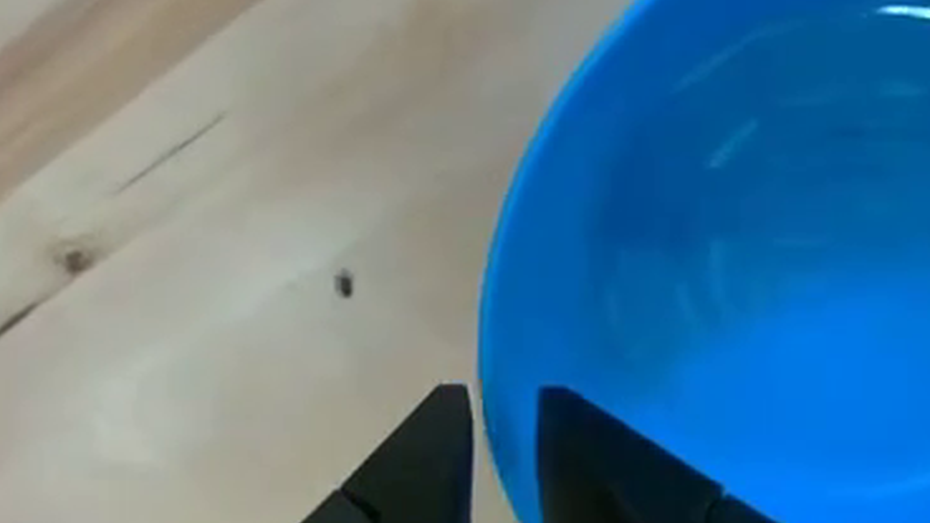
How far are the fingers' ends from the blue bowl near 857,258? -> About 7.3 cm.
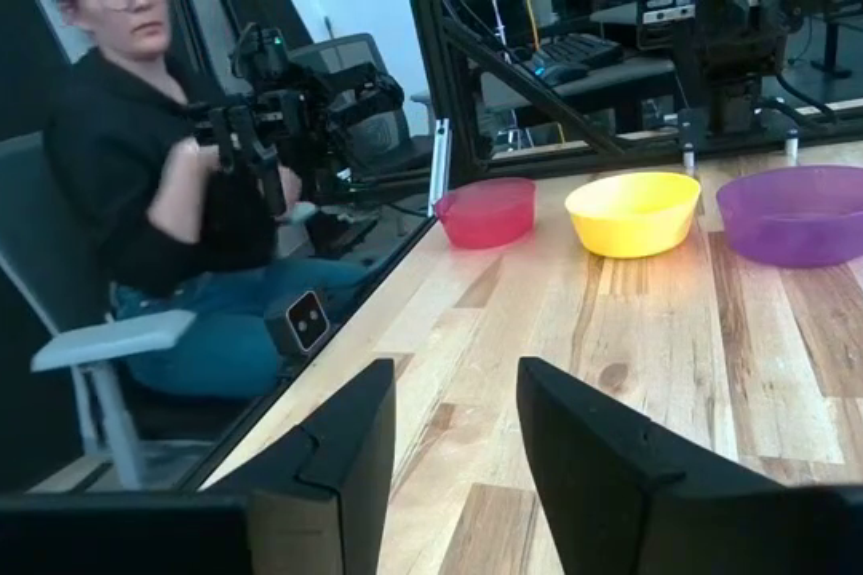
How far are the fingers' ends from the purple bowl near 785,237? -> About 39.8 cm.
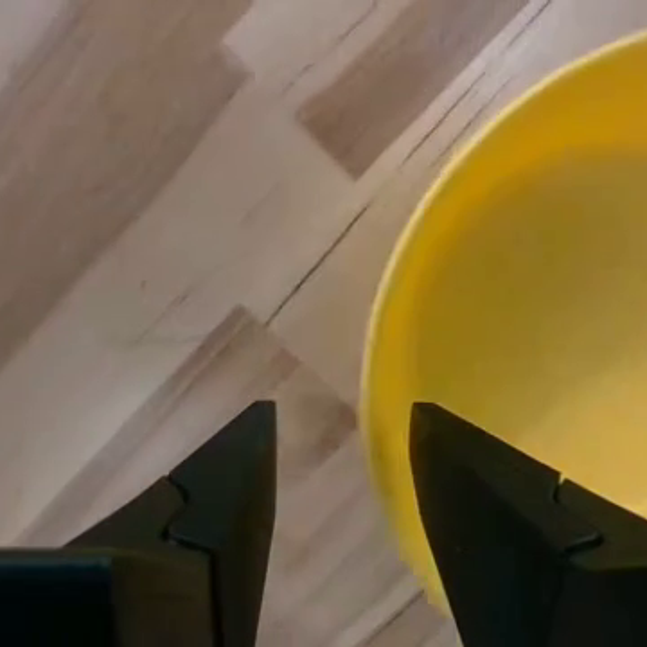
How far are the fingers' ends from the yellow bowl near 617,311? -> About 8.1 cm.
